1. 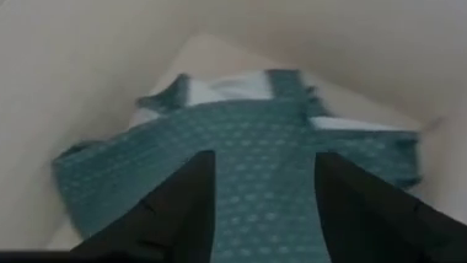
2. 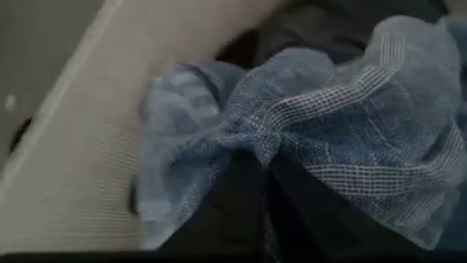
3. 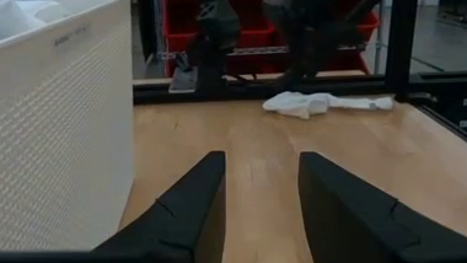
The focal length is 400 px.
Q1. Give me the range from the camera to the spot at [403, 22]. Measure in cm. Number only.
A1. 71.7

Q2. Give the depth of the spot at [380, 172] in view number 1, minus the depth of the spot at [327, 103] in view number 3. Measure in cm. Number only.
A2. -42.2

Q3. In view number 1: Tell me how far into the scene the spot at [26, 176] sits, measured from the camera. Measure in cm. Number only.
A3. 29.5

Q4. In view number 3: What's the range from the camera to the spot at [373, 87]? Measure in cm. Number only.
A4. 76.8

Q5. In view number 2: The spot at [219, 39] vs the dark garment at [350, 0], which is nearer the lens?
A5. dark garment at [350, 0]

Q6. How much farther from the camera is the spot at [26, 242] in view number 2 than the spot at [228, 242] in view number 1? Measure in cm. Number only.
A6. 5.3

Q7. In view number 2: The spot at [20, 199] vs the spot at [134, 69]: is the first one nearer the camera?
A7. Yes

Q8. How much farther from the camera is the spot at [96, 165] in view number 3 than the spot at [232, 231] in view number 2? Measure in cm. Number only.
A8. 22.8

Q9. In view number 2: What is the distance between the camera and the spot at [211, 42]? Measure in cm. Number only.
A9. 37.8

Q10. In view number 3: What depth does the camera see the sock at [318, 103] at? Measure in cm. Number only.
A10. 68.0

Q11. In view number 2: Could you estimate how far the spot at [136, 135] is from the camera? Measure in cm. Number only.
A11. 33.8

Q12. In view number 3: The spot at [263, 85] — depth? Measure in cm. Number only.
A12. 76.0

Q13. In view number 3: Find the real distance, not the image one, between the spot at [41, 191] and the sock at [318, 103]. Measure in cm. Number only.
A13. 54.7

